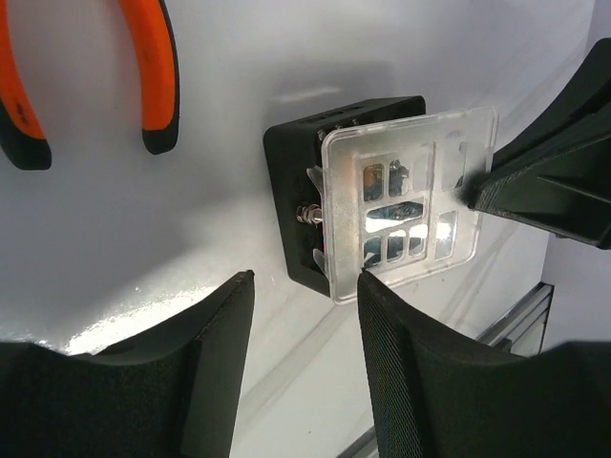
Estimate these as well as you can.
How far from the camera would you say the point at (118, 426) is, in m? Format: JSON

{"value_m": 0.05}

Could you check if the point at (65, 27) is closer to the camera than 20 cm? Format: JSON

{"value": true}

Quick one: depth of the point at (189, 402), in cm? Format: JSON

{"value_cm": 7}

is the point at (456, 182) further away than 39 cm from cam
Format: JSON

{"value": false}

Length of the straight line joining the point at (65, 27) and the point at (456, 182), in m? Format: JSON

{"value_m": 0.16}

